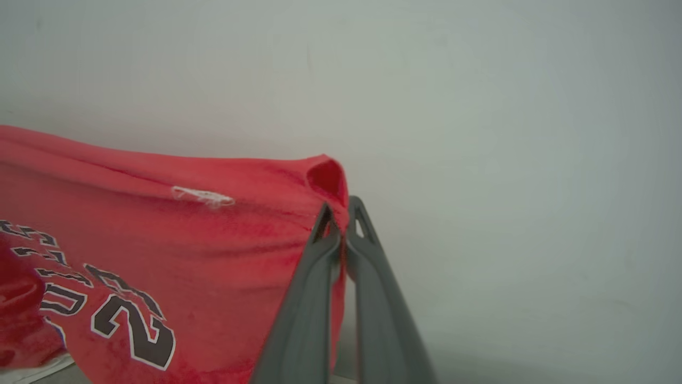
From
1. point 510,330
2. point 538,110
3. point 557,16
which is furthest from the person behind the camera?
point 510,330

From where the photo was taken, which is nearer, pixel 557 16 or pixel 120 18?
pixel 557 16

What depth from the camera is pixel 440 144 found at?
19.2cm

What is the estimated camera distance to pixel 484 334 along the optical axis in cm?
30.1

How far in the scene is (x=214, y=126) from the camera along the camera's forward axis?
0.705ft

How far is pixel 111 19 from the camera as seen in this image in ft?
0.598

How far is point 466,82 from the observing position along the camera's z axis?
0.167m

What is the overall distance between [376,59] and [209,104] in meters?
0.133

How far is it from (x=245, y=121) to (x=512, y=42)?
0.189 metres

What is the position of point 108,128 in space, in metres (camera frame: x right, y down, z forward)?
(-0.216, -0.056, 0.236)

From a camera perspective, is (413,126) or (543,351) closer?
(413,126)

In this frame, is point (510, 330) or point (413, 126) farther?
point (510, 330)

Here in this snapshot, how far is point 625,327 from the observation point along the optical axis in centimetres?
26.0

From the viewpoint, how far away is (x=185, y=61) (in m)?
0.190

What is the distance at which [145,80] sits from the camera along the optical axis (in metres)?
0.204

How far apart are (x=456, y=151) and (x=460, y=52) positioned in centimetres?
6.7

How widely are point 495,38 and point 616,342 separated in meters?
0.364

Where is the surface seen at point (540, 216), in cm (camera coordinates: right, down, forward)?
(16.2, 2.2, 20.8)

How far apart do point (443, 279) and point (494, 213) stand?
9.1cm

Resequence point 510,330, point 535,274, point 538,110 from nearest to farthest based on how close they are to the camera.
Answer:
point 538,110, point 535,274, point 510,330

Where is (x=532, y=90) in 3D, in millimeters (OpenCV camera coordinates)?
(122, -63, 163)

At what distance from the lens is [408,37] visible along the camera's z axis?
0.159 metres

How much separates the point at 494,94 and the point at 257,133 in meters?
0.174
